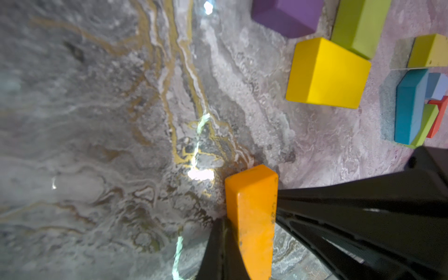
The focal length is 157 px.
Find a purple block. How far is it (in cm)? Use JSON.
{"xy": [290, 17], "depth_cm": 6.4}
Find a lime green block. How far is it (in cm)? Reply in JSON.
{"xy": [359, 24], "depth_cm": 8.8}
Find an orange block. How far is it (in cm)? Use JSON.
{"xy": [252, 217], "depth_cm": 8.7}
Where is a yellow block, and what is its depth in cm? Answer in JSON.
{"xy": [327, 72], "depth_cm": 8.5}
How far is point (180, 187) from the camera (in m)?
0.077
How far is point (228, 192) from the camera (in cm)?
8.5
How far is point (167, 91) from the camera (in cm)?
6.3
